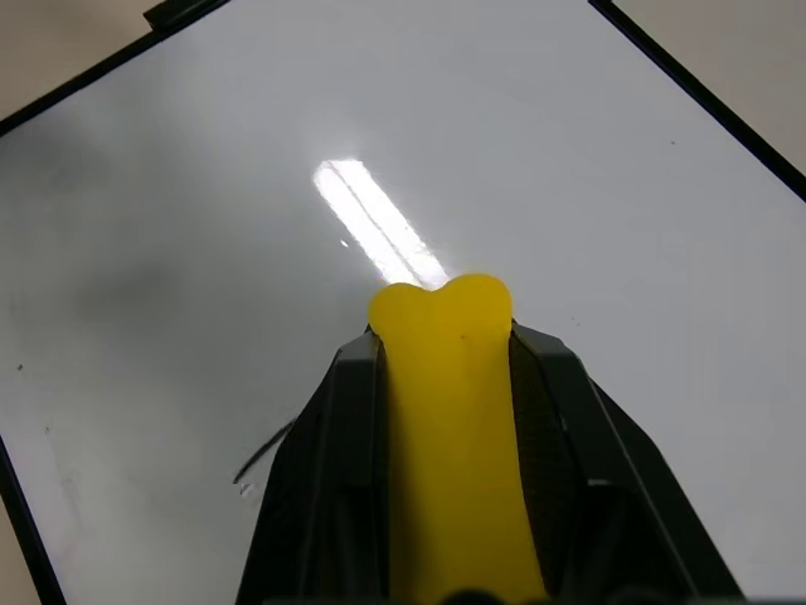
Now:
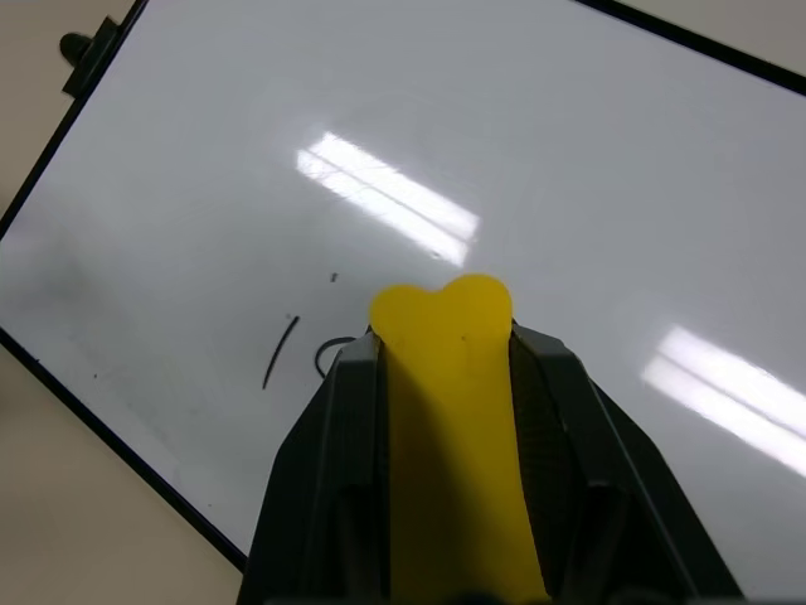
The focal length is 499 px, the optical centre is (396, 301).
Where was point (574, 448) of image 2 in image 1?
on the gripper
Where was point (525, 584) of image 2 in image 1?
on the gripper
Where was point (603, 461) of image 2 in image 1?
on the gripper
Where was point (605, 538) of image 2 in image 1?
on the gripper
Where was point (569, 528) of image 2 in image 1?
on the gripper
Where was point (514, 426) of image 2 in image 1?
on the gripper
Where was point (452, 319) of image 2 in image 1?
moved
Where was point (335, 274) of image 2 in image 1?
hidden
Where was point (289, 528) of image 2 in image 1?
on the gripper
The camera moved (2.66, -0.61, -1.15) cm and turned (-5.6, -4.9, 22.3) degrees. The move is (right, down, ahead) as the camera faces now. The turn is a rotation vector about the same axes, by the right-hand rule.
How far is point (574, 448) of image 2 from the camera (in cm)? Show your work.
In image 1: it moves with the camera, so can't triangulate
Depth ≈ 6.4 cm
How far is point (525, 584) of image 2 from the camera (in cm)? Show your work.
In image 1: it moves with the camera, so can't triangulate
Depth ≈ 8.0 cm
